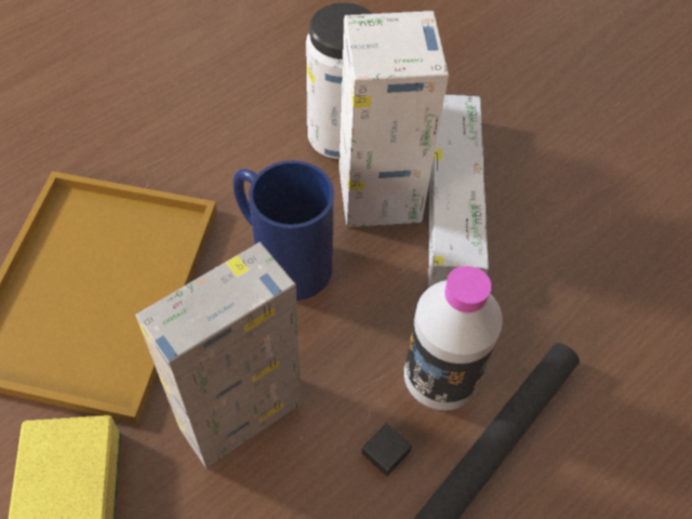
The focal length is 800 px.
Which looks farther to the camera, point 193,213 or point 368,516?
point 193,213

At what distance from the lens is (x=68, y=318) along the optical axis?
2.233ft

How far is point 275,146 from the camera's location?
0.798 m

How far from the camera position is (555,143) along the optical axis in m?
0.810

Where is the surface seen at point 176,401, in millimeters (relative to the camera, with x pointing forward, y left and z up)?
(539, 115, -96)

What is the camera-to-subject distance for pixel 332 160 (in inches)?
31.09

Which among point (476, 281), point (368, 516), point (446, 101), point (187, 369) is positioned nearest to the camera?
point (187, 369)

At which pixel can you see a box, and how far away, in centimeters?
[227,351], 49.8 centimeters

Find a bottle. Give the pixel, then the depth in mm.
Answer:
[452, 340], 562 mm

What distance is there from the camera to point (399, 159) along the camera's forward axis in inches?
26.41

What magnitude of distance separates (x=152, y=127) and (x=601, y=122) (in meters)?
0.458

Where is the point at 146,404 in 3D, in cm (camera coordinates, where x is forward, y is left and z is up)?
(64.3, 16.2, -11.8)

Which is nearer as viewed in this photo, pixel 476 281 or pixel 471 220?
pixel 476 281

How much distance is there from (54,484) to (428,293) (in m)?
0.303

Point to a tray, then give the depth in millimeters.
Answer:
[83,295], 693 millimeters

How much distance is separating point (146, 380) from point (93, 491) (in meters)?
0.102

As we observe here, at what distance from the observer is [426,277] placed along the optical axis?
0.718 meters

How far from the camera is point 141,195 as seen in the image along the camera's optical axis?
2.448 ft

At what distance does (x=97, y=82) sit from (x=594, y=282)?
540 millimetres

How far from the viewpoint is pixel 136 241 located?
72.6 centimetres
